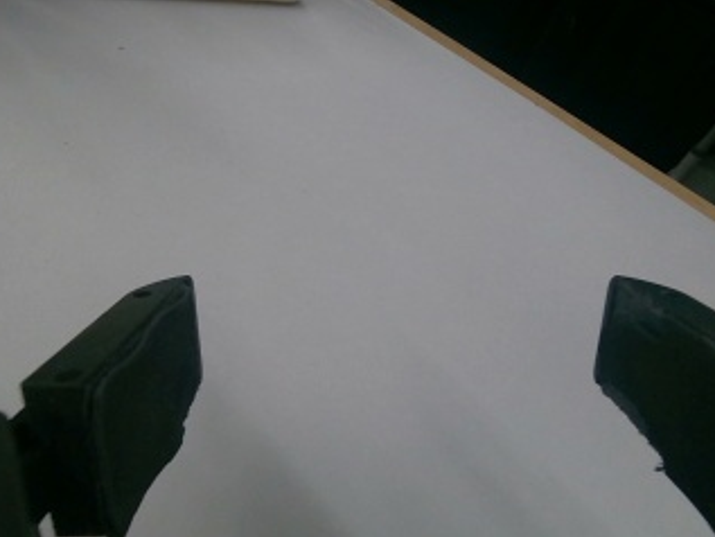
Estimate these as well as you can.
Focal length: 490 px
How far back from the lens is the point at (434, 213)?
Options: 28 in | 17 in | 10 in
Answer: 10 in
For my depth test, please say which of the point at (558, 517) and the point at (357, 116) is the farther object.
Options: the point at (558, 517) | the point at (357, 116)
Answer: the point at (357, 116)
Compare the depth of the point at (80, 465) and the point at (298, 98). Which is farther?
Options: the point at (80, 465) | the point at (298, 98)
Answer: the point at (298, 98)
